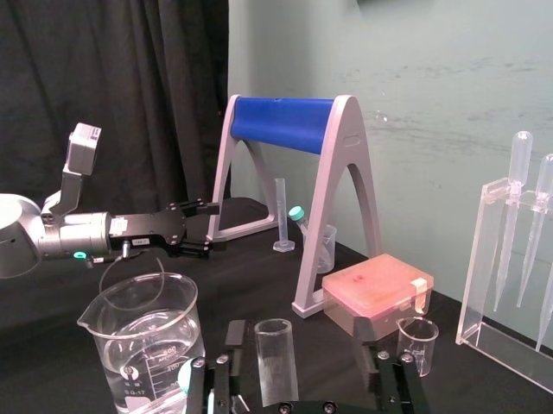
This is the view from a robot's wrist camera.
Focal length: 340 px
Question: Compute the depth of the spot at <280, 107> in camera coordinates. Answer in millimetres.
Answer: 499mm

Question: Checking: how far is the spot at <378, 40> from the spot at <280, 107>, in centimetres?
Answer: 43.3cm

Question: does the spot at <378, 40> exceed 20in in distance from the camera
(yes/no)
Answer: yes

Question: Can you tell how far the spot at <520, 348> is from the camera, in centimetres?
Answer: 37.1cm

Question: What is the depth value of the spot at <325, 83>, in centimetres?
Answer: 96.3cm

